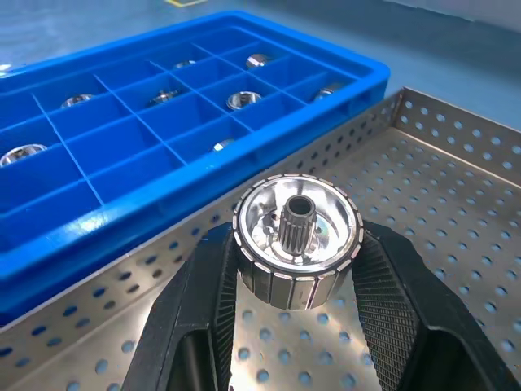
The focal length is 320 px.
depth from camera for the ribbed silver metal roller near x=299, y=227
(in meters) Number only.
0.08

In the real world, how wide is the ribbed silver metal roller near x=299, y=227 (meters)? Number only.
0.03

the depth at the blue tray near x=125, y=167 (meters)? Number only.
0.23

